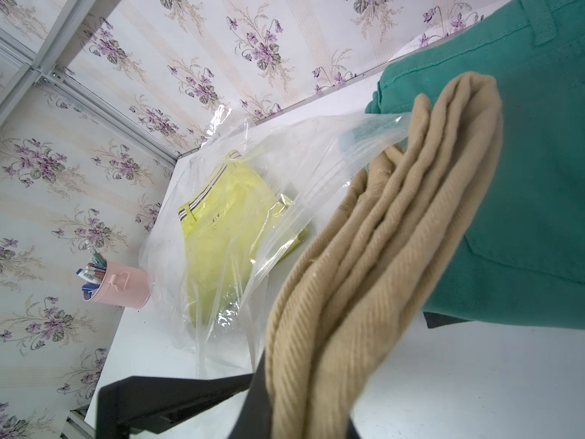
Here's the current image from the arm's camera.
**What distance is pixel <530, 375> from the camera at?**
0.233 meters

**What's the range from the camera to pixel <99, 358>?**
0.683 meters

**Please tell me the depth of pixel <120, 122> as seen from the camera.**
0.762 meters

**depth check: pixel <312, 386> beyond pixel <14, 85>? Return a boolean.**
False

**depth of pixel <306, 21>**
0.482 meters

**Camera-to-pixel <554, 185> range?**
0.176 meters

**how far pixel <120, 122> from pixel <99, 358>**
0.647 meters

